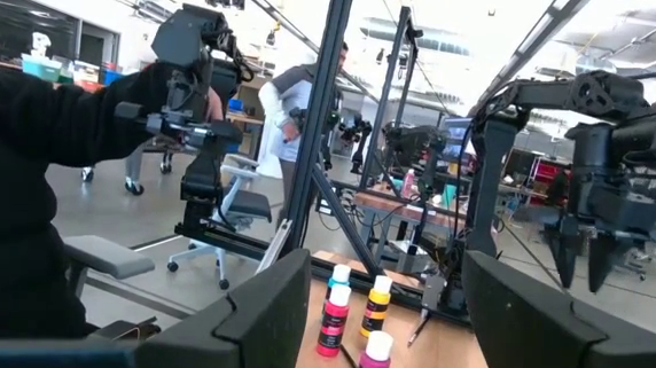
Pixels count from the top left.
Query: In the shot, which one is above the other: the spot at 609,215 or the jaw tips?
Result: The spot at 609,215
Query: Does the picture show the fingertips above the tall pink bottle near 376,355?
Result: Yes
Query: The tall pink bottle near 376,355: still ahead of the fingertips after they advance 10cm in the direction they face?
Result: Yes
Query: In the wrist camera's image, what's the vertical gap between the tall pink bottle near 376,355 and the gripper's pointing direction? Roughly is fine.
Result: Down by 24cm
